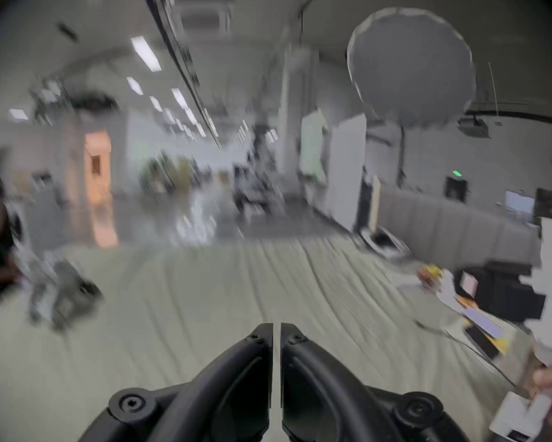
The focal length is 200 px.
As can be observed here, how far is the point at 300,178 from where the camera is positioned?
3.969 meters

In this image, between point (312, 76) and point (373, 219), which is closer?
point (373, 219)

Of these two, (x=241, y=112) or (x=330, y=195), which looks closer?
(x=330, y=195)

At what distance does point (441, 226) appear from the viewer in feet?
2.410

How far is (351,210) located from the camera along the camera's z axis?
116.36 inches

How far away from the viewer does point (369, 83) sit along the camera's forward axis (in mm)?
980

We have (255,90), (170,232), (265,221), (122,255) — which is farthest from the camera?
(255,90)

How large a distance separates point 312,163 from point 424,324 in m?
3.952

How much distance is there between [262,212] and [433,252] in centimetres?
301.0

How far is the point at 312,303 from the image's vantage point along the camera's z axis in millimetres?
561

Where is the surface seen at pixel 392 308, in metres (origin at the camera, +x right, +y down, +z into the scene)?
(0.371, 0.270, 0.524)

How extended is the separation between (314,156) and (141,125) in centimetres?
587.4

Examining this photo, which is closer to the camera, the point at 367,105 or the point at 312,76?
the point at 367,105

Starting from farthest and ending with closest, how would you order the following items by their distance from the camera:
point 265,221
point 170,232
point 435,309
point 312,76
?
point 312,76 → point 265,221 → point 170,232 → point 435,309

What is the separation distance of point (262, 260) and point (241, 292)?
9.94 inches

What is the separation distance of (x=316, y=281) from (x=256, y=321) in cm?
29.4

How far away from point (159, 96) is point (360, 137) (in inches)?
262.66

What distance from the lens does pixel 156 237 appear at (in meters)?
2.619

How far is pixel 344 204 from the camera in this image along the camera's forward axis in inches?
126.24

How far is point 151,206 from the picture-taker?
15.245 feet

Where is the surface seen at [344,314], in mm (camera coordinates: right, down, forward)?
(196, 264, 510)

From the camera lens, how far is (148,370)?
273 mm

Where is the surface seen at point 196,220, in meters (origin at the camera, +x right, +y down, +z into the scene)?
(-1.496, -0.032, 3.599)
